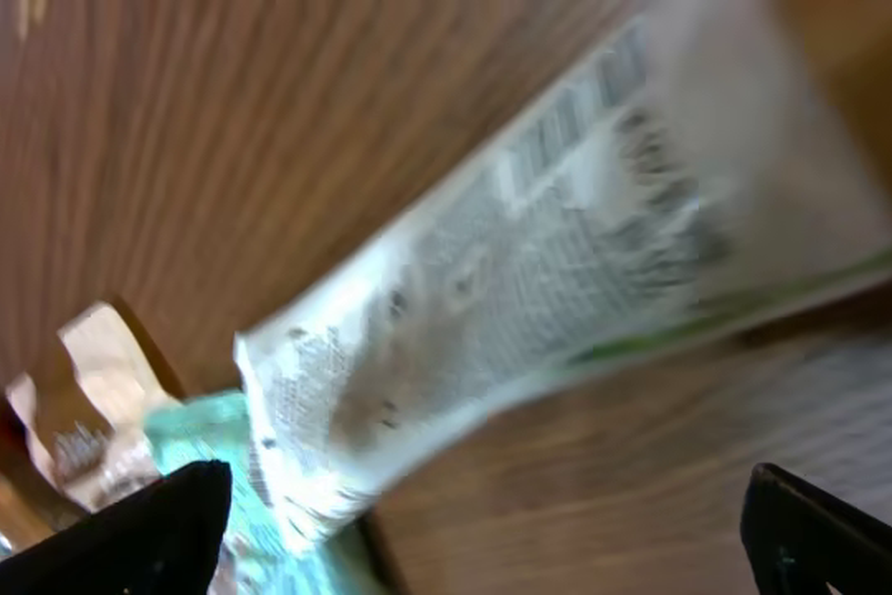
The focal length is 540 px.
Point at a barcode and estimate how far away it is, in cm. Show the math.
Position in the image: (550, 138)
Edge pixels: (512, 170), (643, 49)
Apparent size = sqrt((643 - 512)^2 + (170 - 49)^2) = 178 px
Actual size: about 3.5 cm
Depth = focal length * actual size / apparent size = 540 * 3.5 / 178 = 10.6 cm
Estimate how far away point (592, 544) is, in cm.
15.9
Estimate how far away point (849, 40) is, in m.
0.088
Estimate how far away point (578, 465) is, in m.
0.149
